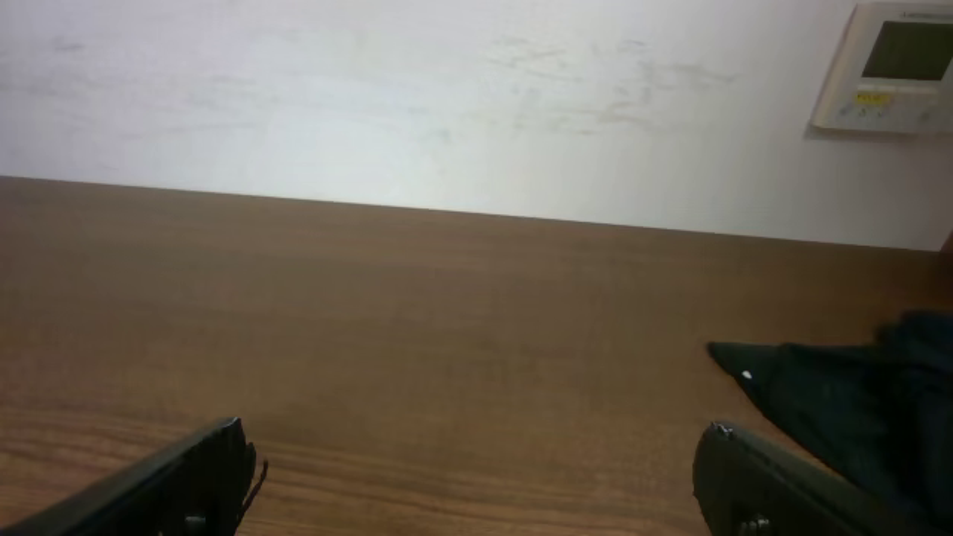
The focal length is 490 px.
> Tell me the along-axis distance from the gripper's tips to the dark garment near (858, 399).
Around 20.6 centimetres forward.
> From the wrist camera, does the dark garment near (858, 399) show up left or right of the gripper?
I'm going with right.
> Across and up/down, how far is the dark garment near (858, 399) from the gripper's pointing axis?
Move the gripper 27.9 centimetres right and 16.1 centimetres down.
